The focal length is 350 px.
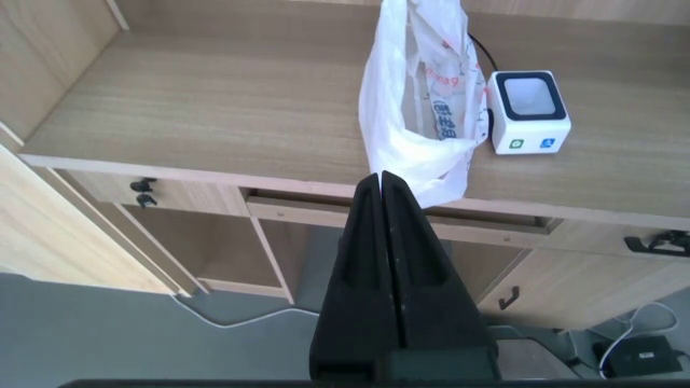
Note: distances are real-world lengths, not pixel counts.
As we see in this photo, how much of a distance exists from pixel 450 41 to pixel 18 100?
2.148ft

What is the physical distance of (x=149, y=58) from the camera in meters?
0.629

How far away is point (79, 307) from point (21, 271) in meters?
0.198

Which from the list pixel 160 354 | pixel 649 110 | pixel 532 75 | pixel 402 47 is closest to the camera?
pixel 402 47

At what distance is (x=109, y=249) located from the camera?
0.800 m

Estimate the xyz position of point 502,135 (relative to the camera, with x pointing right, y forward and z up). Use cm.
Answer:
(21.9, 48.4, 9.6)

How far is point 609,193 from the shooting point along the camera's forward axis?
478 mm

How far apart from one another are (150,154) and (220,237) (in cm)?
61.3

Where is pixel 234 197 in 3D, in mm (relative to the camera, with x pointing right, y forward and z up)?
(-178, 569, 11)

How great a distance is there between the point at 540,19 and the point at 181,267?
1.026m

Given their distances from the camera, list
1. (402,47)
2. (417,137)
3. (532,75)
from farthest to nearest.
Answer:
(532,75) > (402,47) > (417,137)

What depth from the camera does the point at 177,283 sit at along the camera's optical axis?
101.2cm

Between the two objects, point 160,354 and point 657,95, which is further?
point 160,354

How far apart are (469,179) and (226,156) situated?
13.55 inches

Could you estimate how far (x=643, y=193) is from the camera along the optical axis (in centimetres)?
48.0

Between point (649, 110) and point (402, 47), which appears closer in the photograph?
point (402, 47)

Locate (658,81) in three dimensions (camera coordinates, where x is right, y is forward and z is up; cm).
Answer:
(54.9, 60.9, 21.8)

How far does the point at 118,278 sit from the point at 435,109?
98.4 centimetres

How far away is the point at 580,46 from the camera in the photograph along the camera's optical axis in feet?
2.156

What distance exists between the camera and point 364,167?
1.623 feet

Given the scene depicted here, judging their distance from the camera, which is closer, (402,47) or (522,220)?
(402,47)

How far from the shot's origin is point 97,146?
51.4cm

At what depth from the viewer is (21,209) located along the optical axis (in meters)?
0.678
